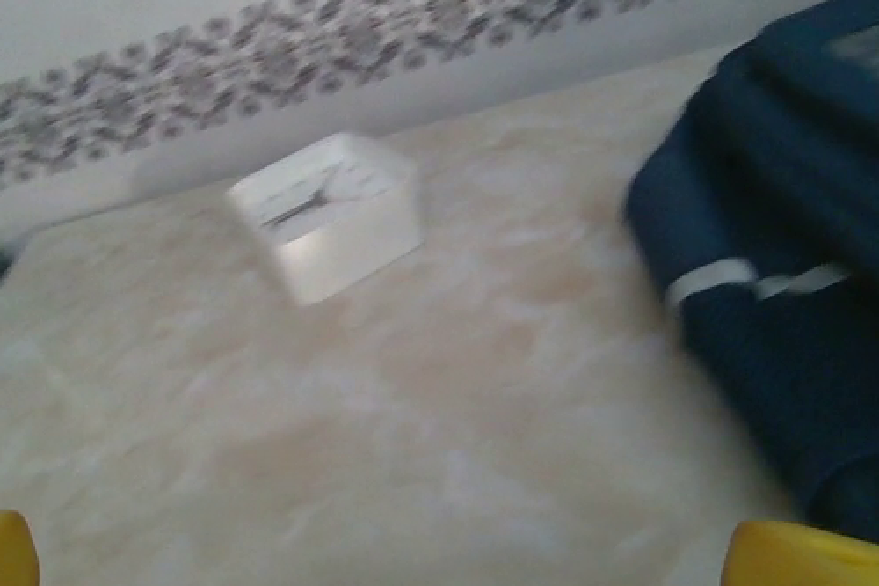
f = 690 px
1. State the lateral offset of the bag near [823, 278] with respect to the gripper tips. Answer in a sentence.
The sideways correction needed to align the end effector with the bag near [823, 278] is 142 mm to the right.
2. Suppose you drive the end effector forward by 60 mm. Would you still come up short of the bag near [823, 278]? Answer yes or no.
yes
